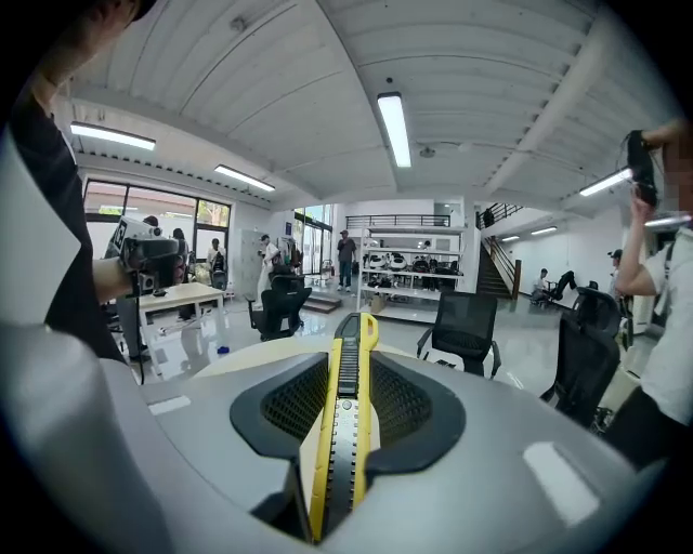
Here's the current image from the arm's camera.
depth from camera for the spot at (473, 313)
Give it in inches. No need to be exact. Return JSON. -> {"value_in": 44}
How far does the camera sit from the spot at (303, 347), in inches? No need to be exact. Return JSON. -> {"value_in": 31}
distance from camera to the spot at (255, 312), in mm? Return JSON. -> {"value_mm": 1863}
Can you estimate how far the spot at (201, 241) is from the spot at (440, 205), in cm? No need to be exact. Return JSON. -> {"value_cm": 1005}
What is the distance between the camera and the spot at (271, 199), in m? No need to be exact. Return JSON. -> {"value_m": 4.43}
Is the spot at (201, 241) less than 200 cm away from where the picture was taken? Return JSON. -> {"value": false}
